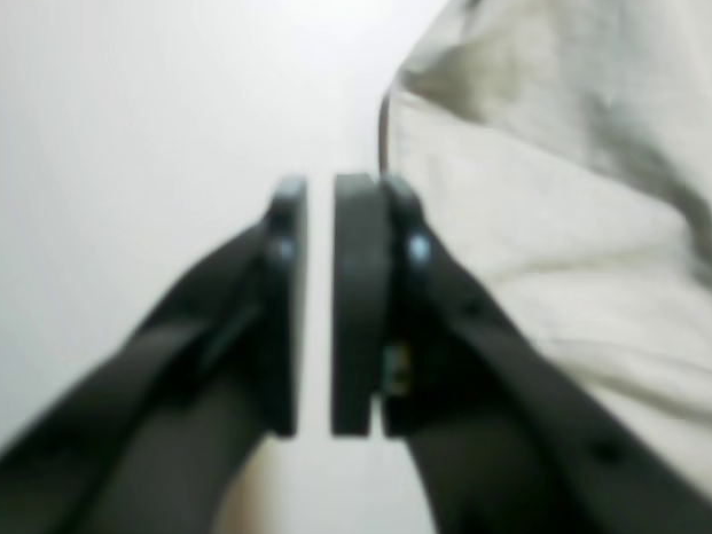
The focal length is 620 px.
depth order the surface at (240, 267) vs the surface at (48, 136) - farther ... the surface at (48, 136)
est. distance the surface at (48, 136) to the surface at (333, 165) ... 9.0 cm
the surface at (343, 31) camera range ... 20.1 cm
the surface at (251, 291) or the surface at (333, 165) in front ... the surface at (251, 291)
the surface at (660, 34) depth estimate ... 21.4 cm
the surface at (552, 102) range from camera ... 21.0 cm
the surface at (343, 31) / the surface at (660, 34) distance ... 10.9 cm
